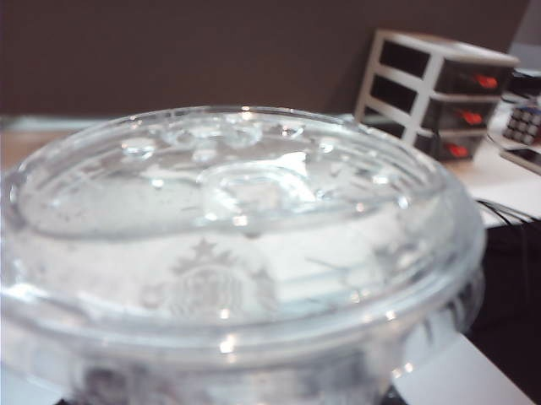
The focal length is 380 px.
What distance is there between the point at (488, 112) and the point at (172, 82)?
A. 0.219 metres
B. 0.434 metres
B.
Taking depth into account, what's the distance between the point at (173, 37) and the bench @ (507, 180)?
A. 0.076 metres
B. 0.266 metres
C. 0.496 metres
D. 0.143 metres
C.
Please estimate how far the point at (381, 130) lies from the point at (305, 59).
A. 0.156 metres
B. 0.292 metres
A.
